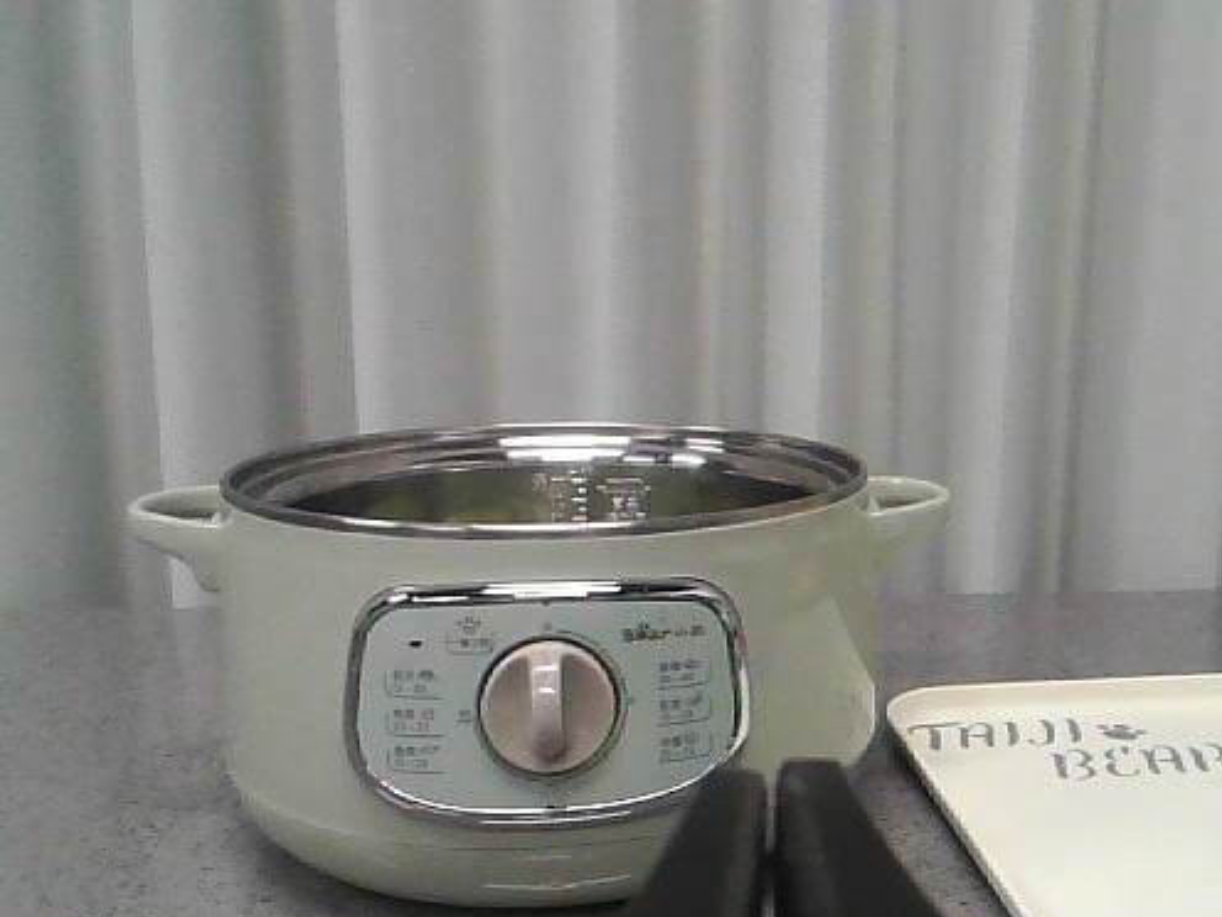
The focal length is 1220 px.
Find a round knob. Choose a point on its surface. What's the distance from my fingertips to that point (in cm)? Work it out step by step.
Where the fingertips would meet: pixel (762, 846), depth ≈ 12.0 cm
Round knob: pixel (550, 696), depth ≈ 34.2 cm
Forward = object depth - fingertip depth = 34.2 - 12.0 = 22.2 cm
Right of the fingertips ≈ -5.9 cm
Down from the fingertips ≈ 1.3 cm
Total distance = sqrt(forward^2 + right^2 + down^2) = sqrt(22.2^2 + (-5.9)^2 + 1.3^2) = 23.0 cm
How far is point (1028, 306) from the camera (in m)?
0.78
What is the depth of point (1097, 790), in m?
0.49
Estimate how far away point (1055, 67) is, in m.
0.76
